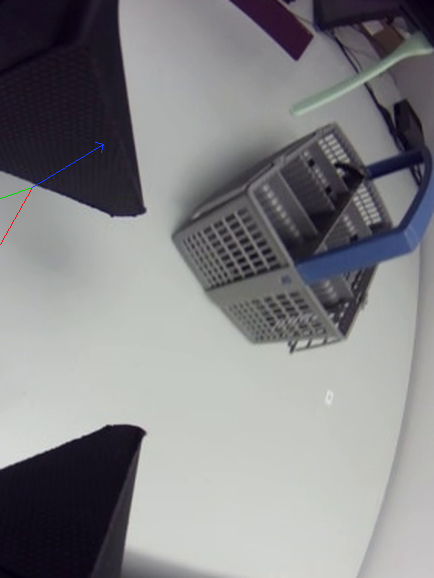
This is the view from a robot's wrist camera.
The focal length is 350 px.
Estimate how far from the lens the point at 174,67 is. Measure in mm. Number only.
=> 388
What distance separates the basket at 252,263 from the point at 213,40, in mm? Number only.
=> 416
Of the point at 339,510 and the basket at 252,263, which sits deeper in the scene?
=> point at 339,510
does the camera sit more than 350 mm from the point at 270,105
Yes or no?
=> Yes.
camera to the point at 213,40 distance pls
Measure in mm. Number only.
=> 454
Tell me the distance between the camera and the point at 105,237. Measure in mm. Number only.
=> 294
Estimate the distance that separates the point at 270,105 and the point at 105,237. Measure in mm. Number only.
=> 369
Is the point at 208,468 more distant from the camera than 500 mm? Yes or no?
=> No.
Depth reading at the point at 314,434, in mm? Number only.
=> 409
